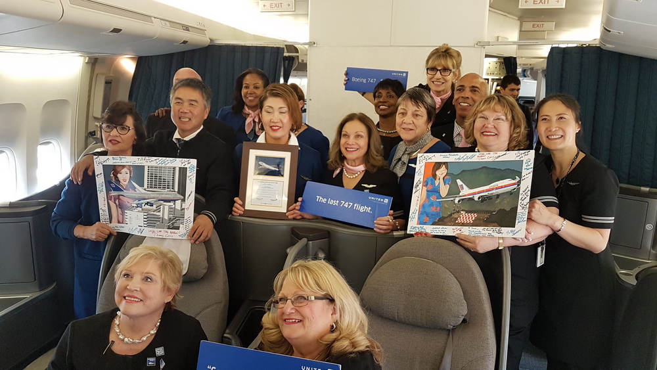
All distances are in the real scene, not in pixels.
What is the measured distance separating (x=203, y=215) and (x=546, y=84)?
4.70m

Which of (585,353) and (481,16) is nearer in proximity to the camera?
(585,353)

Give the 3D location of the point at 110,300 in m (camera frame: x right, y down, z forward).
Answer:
(-1.24, 0.66, 2.67)

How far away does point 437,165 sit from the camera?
8.55ft

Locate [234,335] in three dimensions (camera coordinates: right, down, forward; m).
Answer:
(-0.56, 0.90, 2.81)

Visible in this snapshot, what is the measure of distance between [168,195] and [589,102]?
4969 mm

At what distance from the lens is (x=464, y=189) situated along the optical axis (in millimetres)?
2580

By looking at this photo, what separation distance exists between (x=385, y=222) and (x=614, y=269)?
1.32 meters

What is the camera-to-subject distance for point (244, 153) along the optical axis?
3076mm

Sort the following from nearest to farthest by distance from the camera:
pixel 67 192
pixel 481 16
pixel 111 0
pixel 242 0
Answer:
pixel 67 192, pixel 111 0, pixel 481 16, pixel 242 0

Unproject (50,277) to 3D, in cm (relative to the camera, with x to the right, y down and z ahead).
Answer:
(-250, 84, 424)

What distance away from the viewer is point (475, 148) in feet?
9.41

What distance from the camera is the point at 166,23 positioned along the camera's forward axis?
5.09 metres

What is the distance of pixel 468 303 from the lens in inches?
91.0

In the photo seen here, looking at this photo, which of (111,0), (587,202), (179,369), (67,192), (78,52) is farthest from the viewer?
(78,52)

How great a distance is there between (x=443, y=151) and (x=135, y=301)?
212cm

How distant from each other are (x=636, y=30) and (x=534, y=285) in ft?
7.13

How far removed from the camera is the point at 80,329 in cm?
209

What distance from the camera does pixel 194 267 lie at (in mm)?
2734

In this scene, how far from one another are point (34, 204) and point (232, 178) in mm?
2119

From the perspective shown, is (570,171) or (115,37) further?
(115,37)

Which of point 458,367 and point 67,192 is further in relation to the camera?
point 67,192

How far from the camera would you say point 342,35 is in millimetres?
6371
